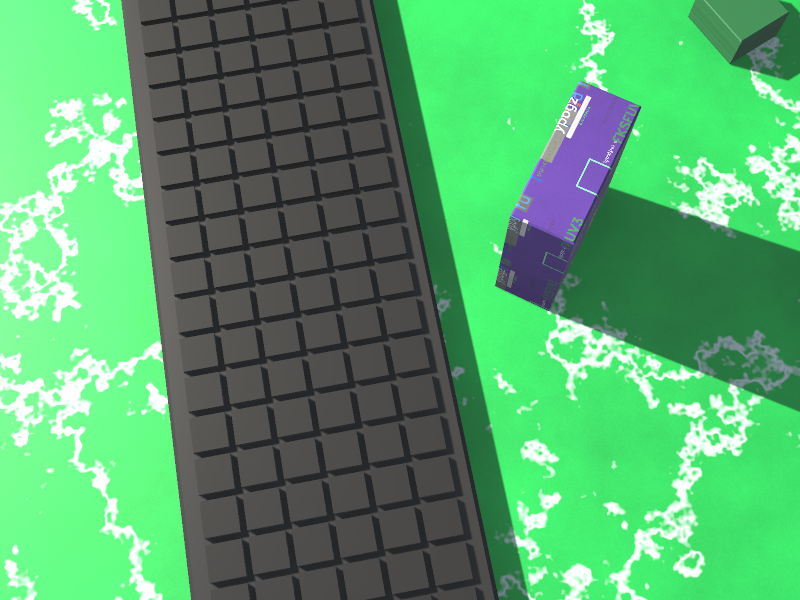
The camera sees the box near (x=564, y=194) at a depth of 0.426 metres.
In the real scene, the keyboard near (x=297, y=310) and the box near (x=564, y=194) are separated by 0.139 metres, point to point.
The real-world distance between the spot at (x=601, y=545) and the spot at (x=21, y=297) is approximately 0.299 metres.
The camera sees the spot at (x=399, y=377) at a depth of 0.476 metres.
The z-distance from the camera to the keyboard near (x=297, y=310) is 0.487 metres.
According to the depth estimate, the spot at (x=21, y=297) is 0.506 metres from the camera.
